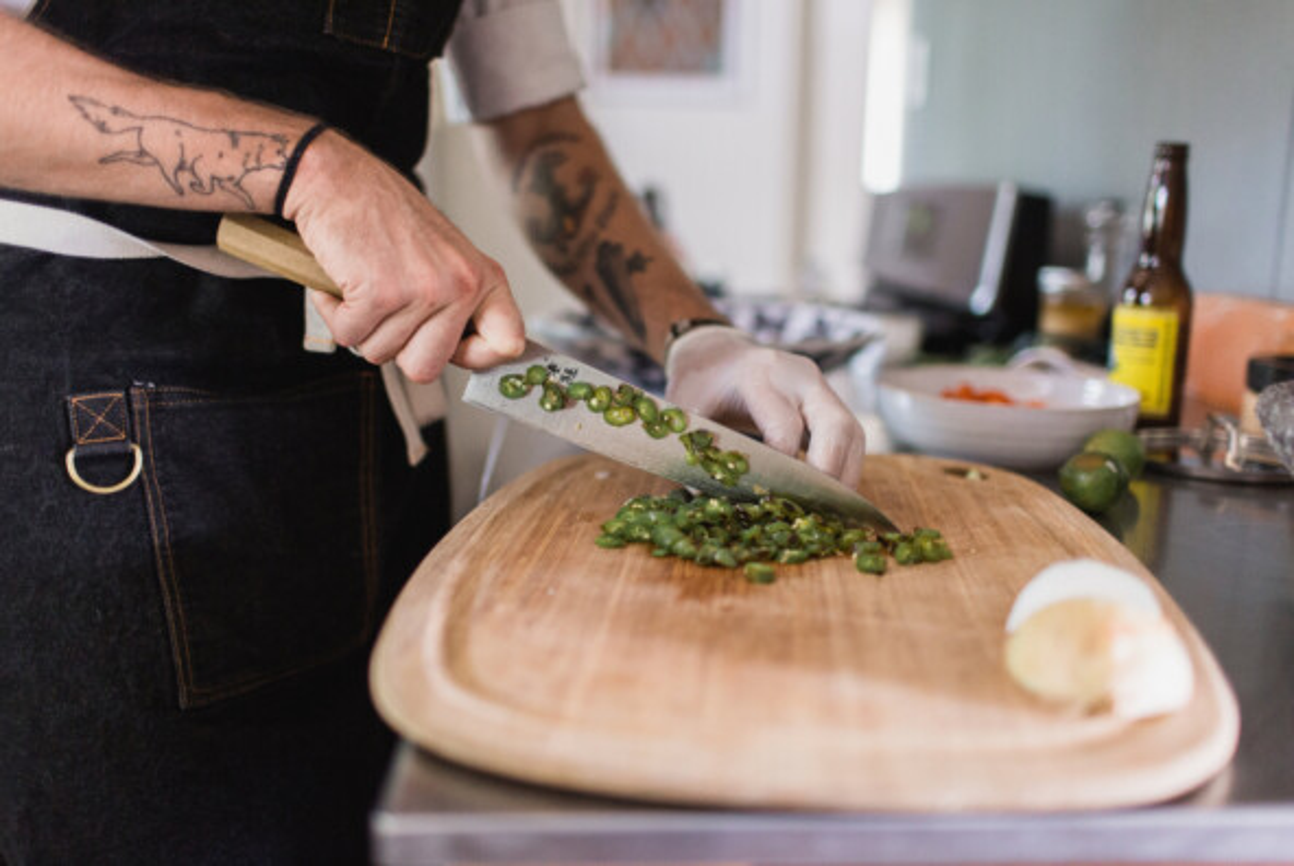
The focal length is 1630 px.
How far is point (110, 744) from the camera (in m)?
0.89
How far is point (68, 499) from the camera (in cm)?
87.2
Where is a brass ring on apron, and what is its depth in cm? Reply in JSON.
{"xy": [106, 488], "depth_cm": 87.4}
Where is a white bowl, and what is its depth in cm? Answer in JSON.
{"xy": [1002, 423], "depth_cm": 104.8}
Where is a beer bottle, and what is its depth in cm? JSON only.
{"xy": [1157, 298], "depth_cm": 109.1}
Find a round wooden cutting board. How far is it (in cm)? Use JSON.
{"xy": [772, 659], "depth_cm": 70.6}
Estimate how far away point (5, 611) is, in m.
0.87
